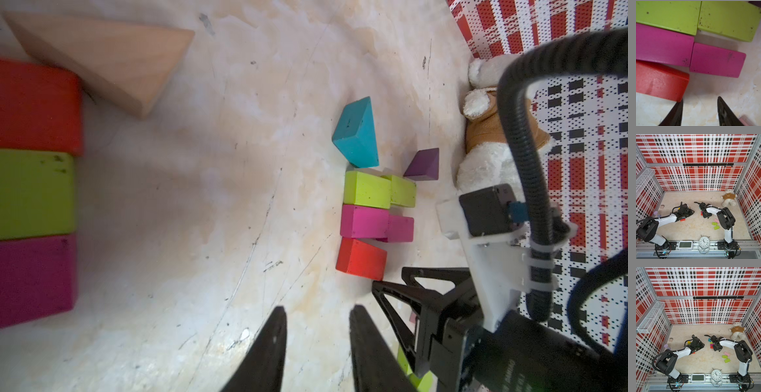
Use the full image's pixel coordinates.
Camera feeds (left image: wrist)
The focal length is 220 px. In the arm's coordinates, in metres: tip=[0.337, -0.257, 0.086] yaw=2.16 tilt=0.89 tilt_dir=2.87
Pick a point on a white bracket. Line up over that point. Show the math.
White bracket: at (489, 265)
Where the gripper would land: (244, 280)
Error right in the image ≈ 0.136 m
Error up in the image ≈ 0.007 m
Image right, in the arm's axes = (cos(yaw), sin(yaw)) = (cos(2.16), sin(2.16)) = (-0.556, 0.831)
Image up, in the arm's axes = (-sin(yaw), cos(yaw)) = (-0.831, -0.556)
Move = error right · image right + error up · image up = 0.136 · (-0.556, 0.831) + 0.007 · (-0.831, -0.556) = (-0.081, 0.109) m
New position = tip + move = (0.337, -0.257) + (-0.081, 0.109) = (0.256, -0.148) m
Length of the move = √((-0.081)² + 0.109²) = 0.136 m
Already lined up (within 0.02 m)? 0.136 ≥ 0.02, so no
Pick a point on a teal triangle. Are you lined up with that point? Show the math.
Teal triangle: at (357, 132)
Where the gripper would land: (244, 280)
Error right in the image ≈ 0.078 m
Error up in the image ≈ 0.103 m
Image right, in the arm's axes = (cos(yaw), sin(yaw)) = (cos(2.16), sin(2.16)) = (-0.556, 0.831)
Image up, in the arm's axes = (-sin(yaw), cos(yaw)) = (-0.831, -0.556)
Move = error right · image right + error up · image up = 0.078 · (-0.556, 0.831) + 0.103 · (-0.831, -0.556) = (-0.129, 0.008) m
New position = tip + move = (0.337, -0.257) + (-0.129, 0.008) = (0.208, -0.249) m
Length of the move = √((-0.129)² + 0.008²) = 0.129 m
Lined up (within 0.02 m)? 0.129 ≥ 0.02, so no
